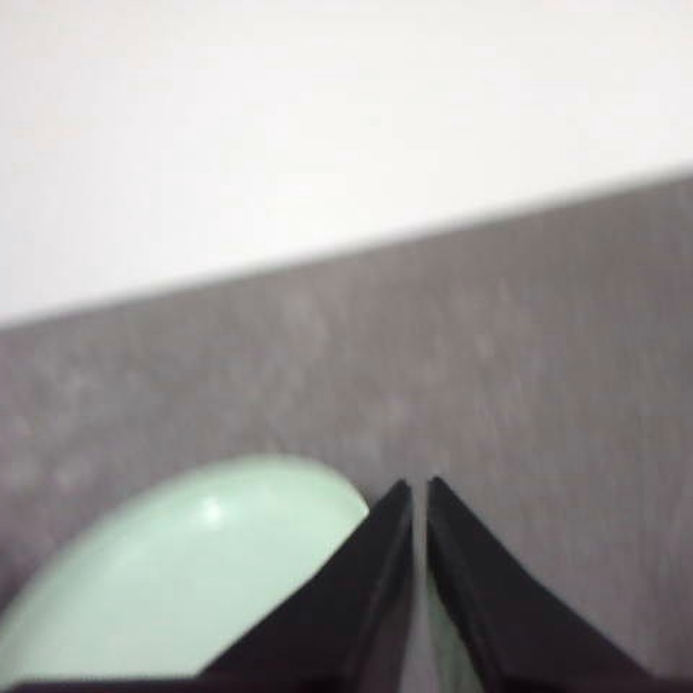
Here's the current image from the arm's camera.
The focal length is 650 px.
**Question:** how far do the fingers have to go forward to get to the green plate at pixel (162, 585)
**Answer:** 18.2 centimeters

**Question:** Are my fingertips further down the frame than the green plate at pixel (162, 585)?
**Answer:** no

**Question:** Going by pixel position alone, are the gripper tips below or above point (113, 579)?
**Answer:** above

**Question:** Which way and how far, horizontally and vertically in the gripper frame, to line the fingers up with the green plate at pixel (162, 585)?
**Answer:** left by 13.9 centimeters; down by 18.0 centimeters

